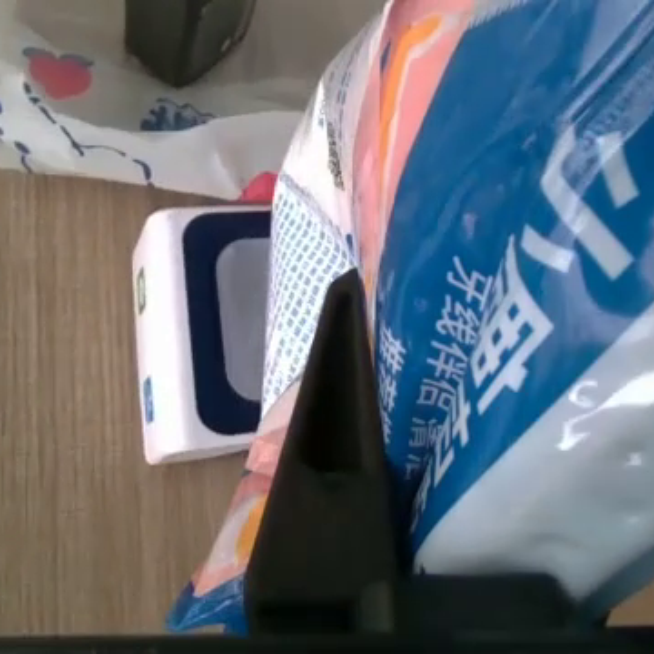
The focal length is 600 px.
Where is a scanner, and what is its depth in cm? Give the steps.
Location: (200, 327)
Edge pixels: (201, 208), (201, 458)
Apparent size = 458 - 208 = 250 px
Physical size ≈ 9.2 cm
Depth = focal length * physical size / apparent size = 600 * 9.2 / 250 = 22.1 cm
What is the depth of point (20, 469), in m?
0.232
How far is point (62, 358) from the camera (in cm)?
24.8
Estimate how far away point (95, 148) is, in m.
0.203
